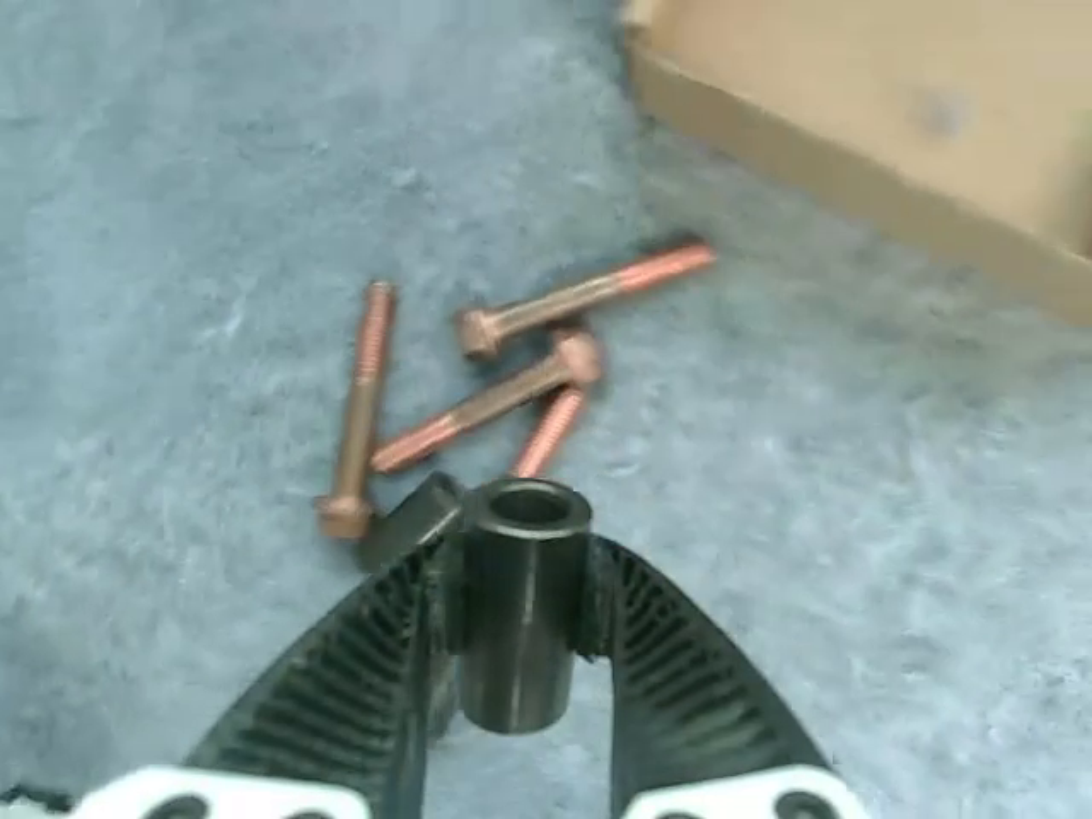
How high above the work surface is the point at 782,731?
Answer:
It's 13.6cm up.
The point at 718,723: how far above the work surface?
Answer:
It's 13.6cm up.
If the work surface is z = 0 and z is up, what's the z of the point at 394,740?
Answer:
It's 14.3cm up.
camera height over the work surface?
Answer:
The camera is at 22.1cm.
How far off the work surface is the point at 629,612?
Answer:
It's 11.6cm up.
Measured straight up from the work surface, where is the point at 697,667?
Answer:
It's 12.7cm up.
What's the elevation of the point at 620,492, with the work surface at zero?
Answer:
Its height is 0.0cm.
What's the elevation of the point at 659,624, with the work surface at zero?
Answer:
Its height is 11.9cm.
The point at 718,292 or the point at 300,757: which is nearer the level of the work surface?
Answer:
It's the point at 718,292.
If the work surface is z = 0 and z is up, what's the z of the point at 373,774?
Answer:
Its height is 14.8cm.
